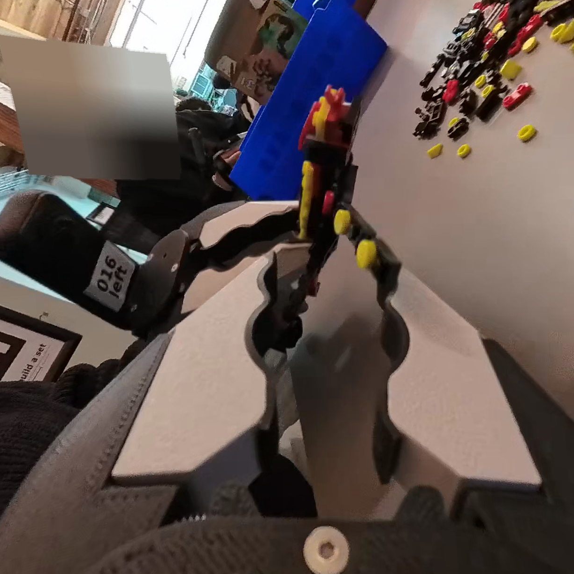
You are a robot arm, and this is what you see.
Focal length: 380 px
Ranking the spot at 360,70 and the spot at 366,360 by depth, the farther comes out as the spot at 360,70.
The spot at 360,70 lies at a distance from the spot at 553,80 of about 388mm.
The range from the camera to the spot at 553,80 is 181mm.
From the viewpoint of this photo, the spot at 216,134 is 1312mm away.
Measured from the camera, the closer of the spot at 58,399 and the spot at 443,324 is the spot at 443,324.
